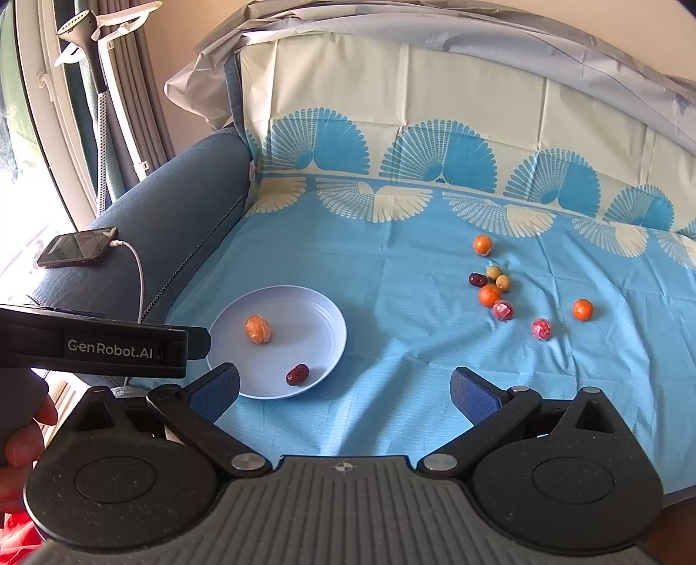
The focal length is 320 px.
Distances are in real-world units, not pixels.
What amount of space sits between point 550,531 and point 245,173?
80.7cm

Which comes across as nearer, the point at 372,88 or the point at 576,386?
the point at 576,386

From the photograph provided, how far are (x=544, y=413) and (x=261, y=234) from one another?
2.082ft

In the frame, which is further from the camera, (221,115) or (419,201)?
(221,115)

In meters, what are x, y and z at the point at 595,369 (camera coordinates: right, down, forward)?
(0.370, 0.116, 0.368)

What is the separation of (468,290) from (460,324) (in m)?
0.08

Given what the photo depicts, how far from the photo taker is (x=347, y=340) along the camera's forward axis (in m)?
0.45

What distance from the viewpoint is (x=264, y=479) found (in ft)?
0.17

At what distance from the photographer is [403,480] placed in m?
0.05

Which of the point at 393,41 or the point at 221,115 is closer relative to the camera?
the point at 393,41

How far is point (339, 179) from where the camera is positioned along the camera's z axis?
2.457ft

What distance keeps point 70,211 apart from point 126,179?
30.8 centimetres

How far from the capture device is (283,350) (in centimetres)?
44.0

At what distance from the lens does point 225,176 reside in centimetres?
65.4

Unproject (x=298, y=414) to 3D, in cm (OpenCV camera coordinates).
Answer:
(-5.7, 14.9, 37.4)

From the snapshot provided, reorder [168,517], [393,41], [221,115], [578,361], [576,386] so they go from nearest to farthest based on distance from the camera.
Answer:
[168,517]
[576,386]
[578,361]
[393,41]
[221,115]

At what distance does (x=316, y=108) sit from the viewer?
66.2 cm

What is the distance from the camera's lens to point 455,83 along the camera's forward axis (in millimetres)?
574

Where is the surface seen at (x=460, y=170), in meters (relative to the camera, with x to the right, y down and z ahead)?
(0.265, -0.278, 0.681)

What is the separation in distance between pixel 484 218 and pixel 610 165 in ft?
1.28

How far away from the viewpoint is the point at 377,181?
737 millimetres

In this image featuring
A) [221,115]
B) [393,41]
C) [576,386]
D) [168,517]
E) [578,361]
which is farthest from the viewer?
[221,115]

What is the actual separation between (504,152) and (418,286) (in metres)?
0.41
